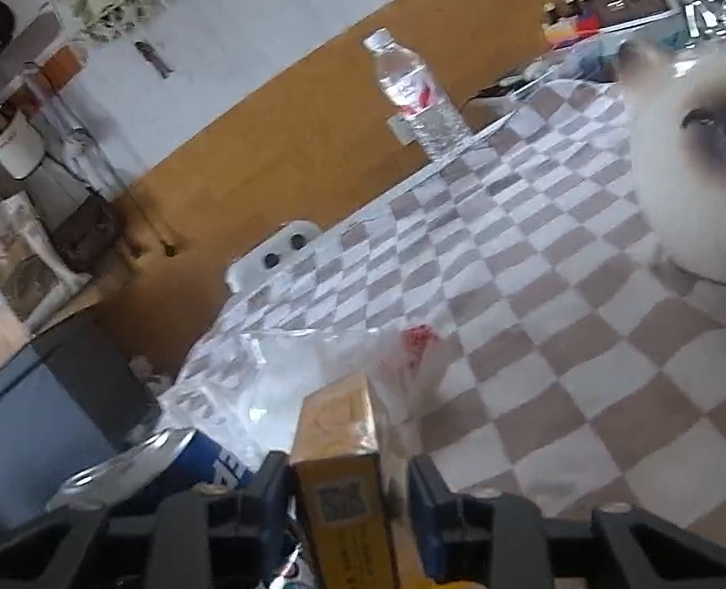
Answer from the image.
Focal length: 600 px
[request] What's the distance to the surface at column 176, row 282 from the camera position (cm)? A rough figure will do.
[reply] Roughly 163cm
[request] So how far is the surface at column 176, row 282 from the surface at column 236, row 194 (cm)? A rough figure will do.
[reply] Roughly 31cm
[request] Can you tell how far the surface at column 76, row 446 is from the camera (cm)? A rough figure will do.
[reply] Roughly 137cm
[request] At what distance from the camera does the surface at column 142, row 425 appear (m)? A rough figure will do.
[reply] Roughly 1.48m
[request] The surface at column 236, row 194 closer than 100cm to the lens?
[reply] No
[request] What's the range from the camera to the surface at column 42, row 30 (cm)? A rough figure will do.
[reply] Roughly 141cm
